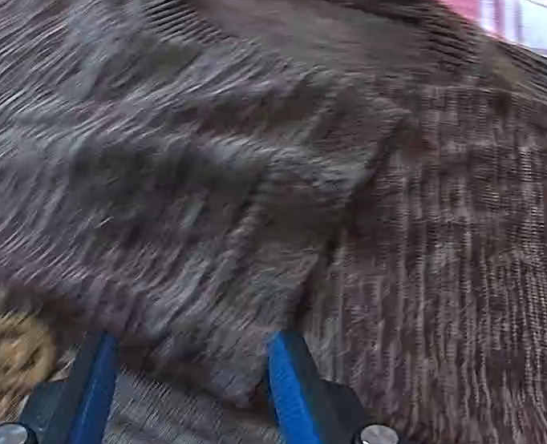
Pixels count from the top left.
**So is the spot at pixel (472, 291) further from the camera than 85 mm, would you say? Yes or no?**
Yes

**Give the depth of the spot at pixel (74, 172) relative to the camera.**
174 mm

**is the camera less than 170 mm away from the spot at pixel (281, 54)
Yes or no?**
No

**Let me know the depth of the spot at pixel (42, 346).**
155 mm

**Find the distance between the spot at pixel (537, 144) and the camera.**
189 mm

**Camera distance of the spot at pixel (391, 44)?**
226 mm

**Camera distance of the spot at pixel (524, 106)?**
199 mm

**How much is the distance from the spot at pixel (472, 291) to the spot at pixel (391, 44)?**
128 mm

